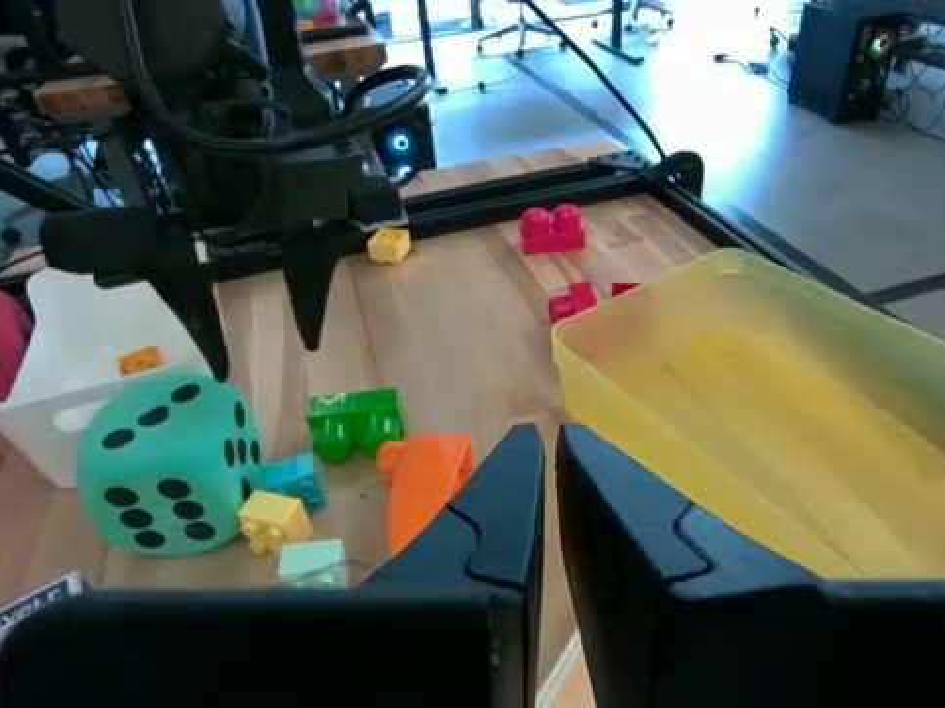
**If this photo were flipped top to bottom, would the teal die near (168, 449) appear to the left or right of the green block near (355, 419)?**
left

**In the camera view, is neither 'the gripper is left of the teal die near (168, 449)' nor 'the teal die near (168, 449) is right of the gripper' false?**
no

**Were the green block near (355, 419) dragged directly toward the gripper, would it drift left or right in this view?**
right

**Would swinging the camera right bring the yellow tray near (863, 443) closer to the middle of the image?**
yes

